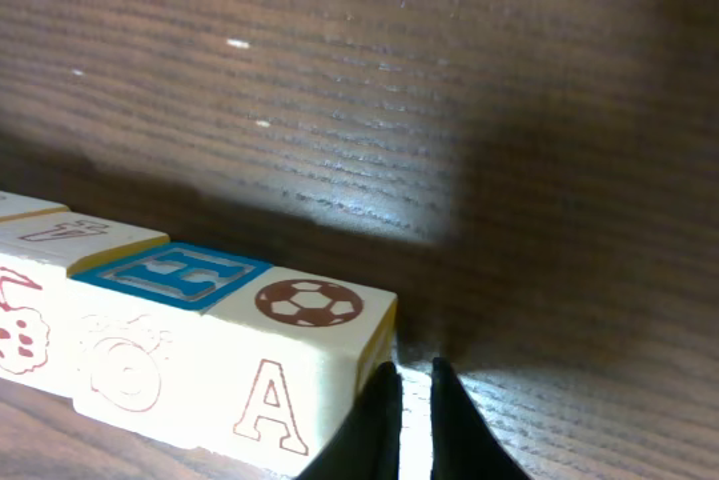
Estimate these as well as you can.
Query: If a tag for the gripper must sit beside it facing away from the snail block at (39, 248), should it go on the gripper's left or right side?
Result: Right
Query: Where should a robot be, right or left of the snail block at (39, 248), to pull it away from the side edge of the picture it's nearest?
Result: Right
